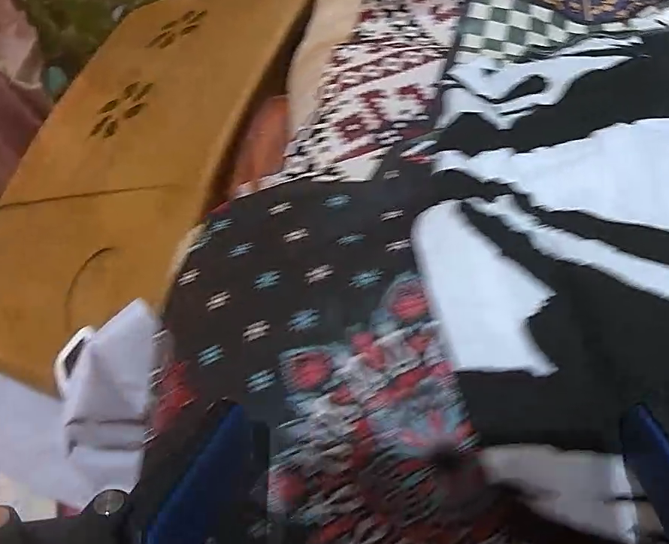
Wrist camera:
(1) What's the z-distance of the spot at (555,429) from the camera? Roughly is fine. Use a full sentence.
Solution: From where the picture was taken, the spot at (555,429) is about 96 mm away.
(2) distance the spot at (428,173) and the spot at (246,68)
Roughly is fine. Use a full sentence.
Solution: The actual distance between the spot at (428,173) and the spot at (246,68) is close to 269 mm.
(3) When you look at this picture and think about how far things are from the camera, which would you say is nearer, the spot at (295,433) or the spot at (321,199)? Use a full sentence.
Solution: Between the spot at (295,433) and the spot at (321,199), the one more in the foreground is the spot at (295,433).
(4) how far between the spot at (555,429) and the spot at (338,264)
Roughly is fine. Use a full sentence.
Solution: Measured point to point, the spot at (555,429) and the spot at (338,264) are 86 mm apart.
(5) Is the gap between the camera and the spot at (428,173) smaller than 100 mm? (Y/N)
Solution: N
